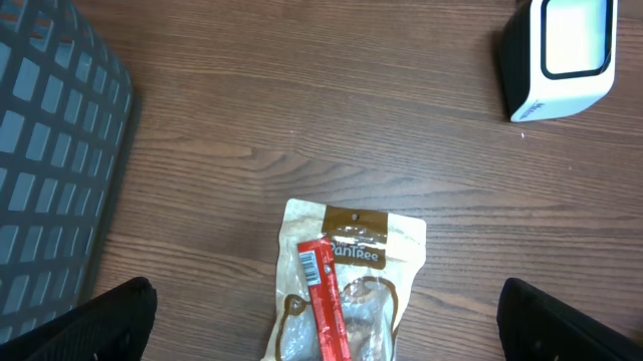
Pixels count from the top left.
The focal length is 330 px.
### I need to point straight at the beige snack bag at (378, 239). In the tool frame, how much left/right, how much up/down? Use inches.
right 2.3 in / down 5.3 in

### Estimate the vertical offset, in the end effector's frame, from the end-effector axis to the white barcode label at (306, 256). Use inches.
down 5.5 in

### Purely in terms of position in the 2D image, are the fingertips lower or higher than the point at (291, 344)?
higher

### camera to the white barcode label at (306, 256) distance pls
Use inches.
approximately 12.9 in

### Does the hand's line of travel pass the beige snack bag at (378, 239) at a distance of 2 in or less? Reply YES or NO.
NO

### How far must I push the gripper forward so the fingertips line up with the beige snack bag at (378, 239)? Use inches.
approximately 8.4 in

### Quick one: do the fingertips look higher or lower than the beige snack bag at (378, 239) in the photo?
lower

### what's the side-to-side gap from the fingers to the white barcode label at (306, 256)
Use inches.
left 0.6 in

